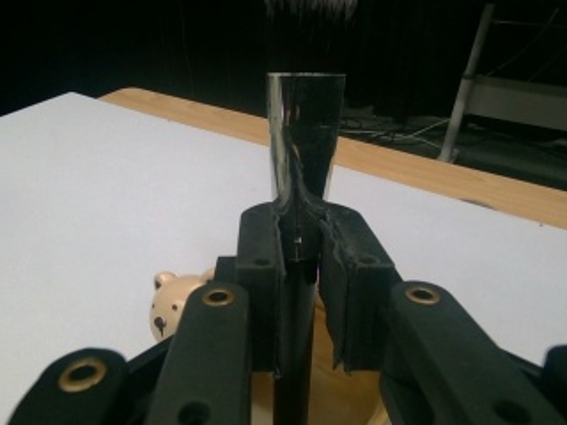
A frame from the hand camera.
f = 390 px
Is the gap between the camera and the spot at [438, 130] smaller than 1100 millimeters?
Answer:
Nope
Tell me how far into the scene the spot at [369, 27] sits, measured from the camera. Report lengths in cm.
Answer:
185 centimeters.
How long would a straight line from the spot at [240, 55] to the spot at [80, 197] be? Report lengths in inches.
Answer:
Looks like 52 inches.
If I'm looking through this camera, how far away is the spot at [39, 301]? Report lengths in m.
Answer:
0.24 meters or so.
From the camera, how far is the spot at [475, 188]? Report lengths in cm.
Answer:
39 centimeters or so.
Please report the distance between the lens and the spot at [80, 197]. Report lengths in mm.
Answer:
It's about 339 millimeters away.
